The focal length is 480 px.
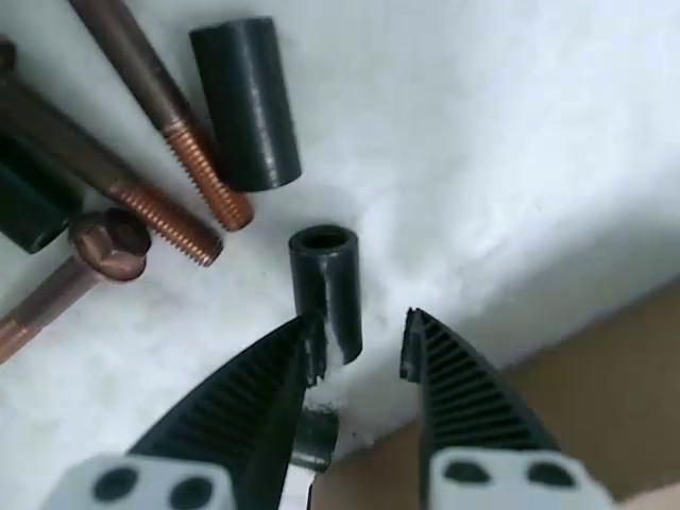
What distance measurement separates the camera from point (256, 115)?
0.335 feet

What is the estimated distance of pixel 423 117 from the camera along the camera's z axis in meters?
0.116

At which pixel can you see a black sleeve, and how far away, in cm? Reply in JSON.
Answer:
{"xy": [326, 284], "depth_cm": 12.1}

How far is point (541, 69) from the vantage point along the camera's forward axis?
4.36 inches

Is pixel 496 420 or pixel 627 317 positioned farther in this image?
pixel 627 317

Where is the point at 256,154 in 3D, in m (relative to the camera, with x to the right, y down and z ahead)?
(-0.020, -0.022, 0.105)

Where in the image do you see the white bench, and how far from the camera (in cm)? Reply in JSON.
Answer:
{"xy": [511, 129], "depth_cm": 11.6}

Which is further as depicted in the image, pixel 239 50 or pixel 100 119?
pixel 100 119

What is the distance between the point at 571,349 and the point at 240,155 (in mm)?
105

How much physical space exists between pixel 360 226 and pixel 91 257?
66 mm

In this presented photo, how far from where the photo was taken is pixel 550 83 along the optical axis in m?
0.112

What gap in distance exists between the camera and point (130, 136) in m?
0.120

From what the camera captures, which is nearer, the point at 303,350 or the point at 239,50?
the point at 239,50

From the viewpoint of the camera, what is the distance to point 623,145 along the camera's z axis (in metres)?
0.117

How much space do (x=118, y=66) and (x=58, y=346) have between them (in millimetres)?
89

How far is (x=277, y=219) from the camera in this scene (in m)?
0.127

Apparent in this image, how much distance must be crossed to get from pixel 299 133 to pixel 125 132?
43mm

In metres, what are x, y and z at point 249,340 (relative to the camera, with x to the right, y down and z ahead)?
(-0.030, 0.025, 0.143)

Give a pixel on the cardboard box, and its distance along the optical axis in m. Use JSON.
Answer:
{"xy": [594, 414], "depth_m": 0.121}

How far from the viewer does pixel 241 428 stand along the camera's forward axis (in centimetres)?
9.1
